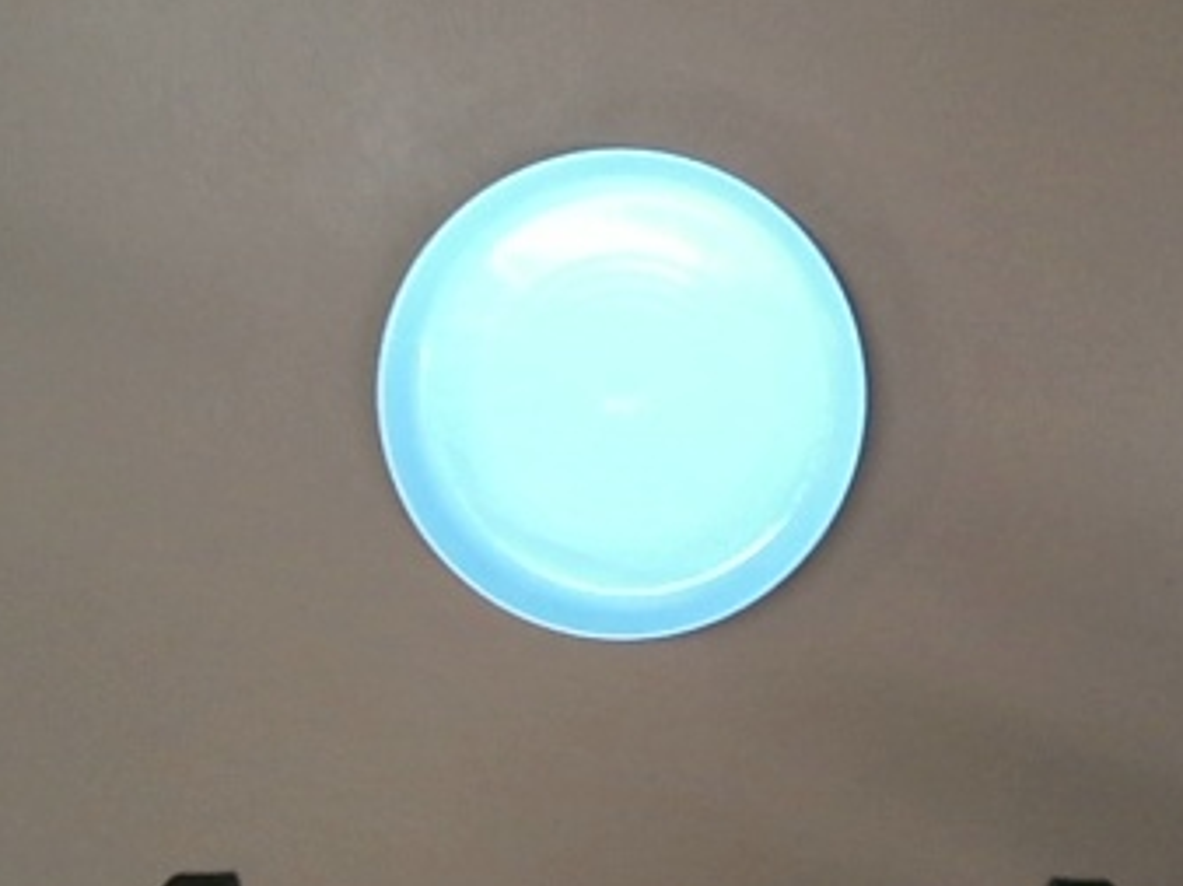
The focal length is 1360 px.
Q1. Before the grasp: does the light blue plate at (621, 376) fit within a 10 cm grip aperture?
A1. no

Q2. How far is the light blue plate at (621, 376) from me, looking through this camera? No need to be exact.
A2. 53 cm

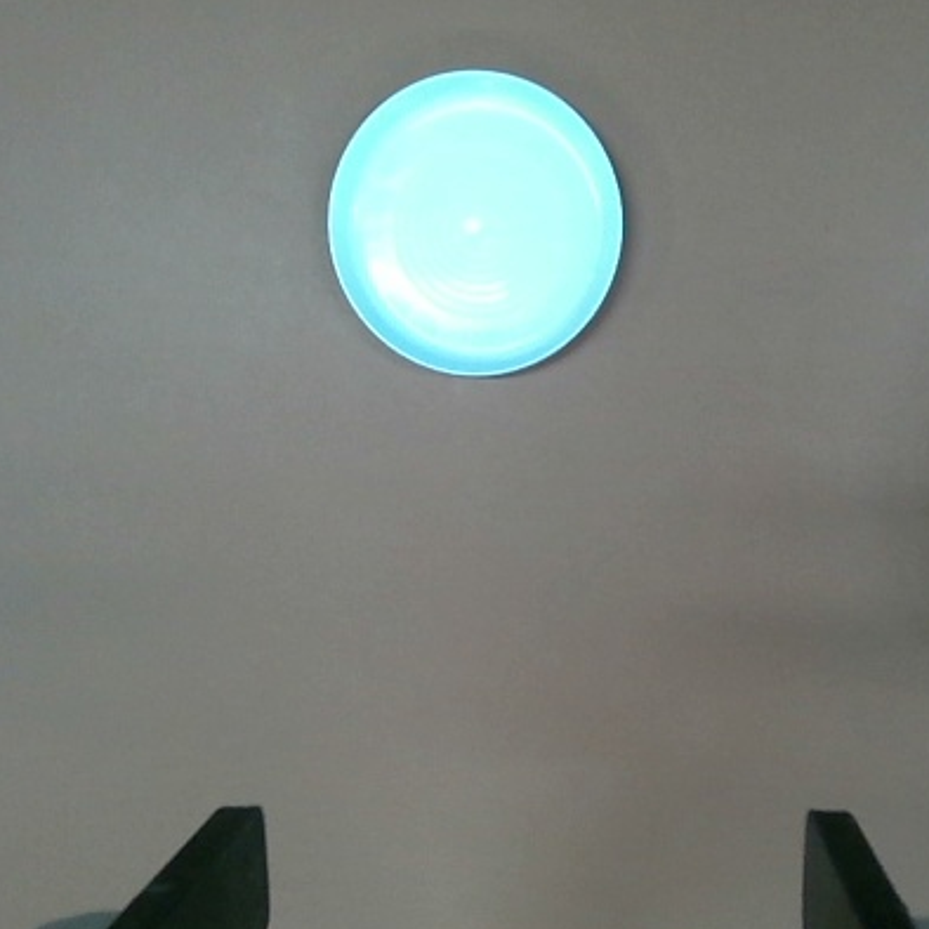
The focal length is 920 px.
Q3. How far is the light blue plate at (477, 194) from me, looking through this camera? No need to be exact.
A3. 58 cm

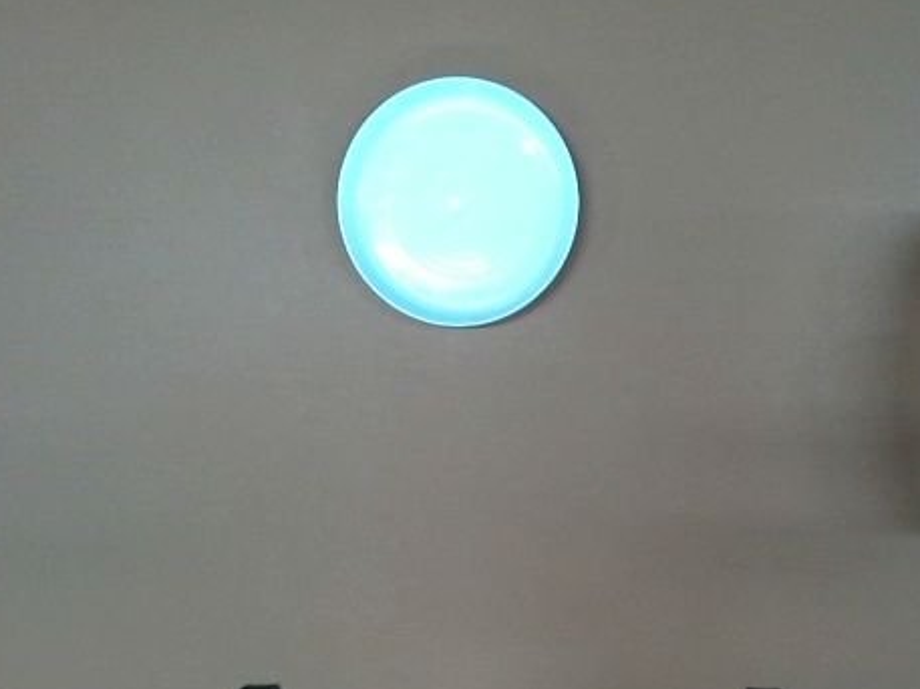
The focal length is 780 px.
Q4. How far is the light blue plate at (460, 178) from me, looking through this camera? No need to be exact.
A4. 60 cm

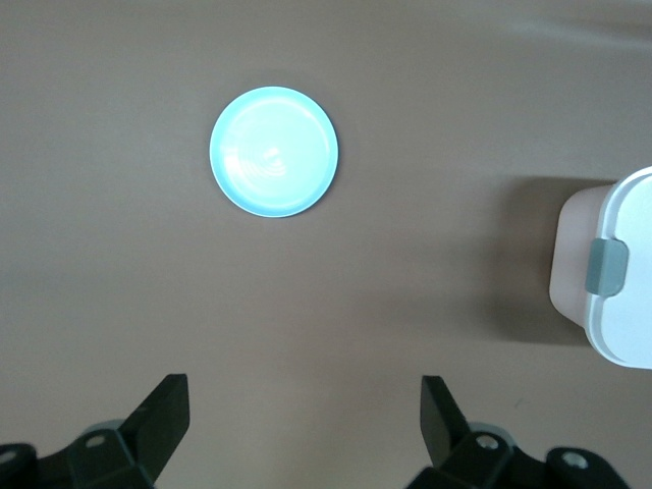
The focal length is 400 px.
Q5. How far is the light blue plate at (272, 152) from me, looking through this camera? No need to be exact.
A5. 58 cm

